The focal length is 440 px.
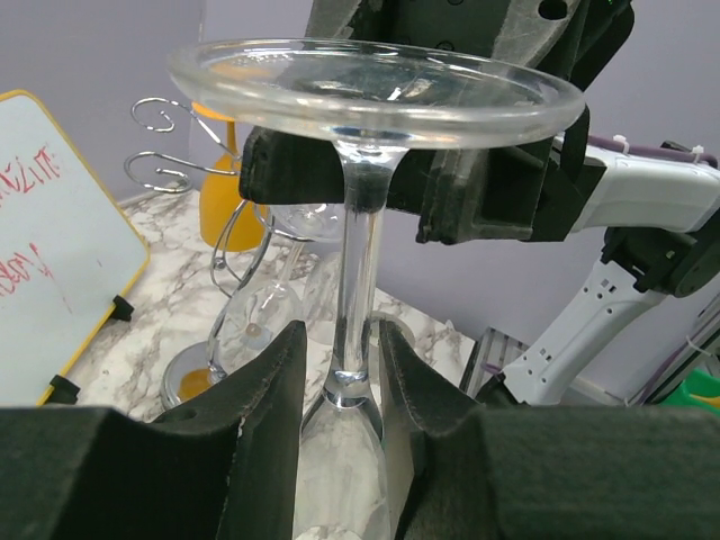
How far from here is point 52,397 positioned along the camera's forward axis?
1.621 feet

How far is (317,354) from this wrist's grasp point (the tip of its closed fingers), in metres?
0.558

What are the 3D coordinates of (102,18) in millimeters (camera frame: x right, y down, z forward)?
(-398, -392, 666)

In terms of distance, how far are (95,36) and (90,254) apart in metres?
0.346

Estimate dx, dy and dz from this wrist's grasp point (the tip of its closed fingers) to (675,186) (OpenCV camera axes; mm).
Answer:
(249, -88, 189)

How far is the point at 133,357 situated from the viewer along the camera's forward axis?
1.924 ft

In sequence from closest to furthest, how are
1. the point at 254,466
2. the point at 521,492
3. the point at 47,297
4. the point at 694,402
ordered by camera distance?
the point at 521,492 < the point at 254,466 < the point at 47,297 < the point at 694,402

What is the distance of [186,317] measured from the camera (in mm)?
671

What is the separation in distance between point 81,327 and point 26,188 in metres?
0.182

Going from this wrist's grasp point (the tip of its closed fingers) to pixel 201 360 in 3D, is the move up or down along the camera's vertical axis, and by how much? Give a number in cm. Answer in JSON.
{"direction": "down", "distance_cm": 9.5}

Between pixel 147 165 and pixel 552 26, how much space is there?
92.9 cm

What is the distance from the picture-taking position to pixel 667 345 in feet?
2.464

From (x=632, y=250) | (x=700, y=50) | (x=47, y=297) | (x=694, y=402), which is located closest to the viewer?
(x=632, y=250)

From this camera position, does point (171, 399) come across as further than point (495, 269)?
No

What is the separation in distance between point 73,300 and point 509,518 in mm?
641

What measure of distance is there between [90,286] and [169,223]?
0.291 metres

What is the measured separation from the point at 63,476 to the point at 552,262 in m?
0.826

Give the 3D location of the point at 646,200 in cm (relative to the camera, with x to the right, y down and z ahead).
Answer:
(21.6, -5.7, 33.3)

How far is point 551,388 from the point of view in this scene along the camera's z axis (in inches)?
19.82

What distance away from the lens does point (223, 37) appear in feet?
2.733

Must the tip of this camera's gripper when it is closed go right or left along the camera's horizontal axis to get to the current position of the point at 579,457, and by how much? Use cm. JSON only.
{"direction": "right", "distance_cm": 2.2}

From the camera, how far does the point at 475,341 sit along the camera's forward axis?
0.851 m

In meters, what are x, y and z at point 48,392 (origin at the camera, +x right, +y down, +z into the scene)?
(-0.351, 0.130, 0.486)

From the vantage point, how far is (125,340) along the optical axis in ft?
1.982

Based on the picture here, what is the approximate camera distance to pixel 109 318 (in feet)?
2.044

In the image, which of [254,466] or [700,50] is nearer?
[254,466]

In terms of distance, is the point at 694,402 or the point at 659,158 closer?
the point at 659,158
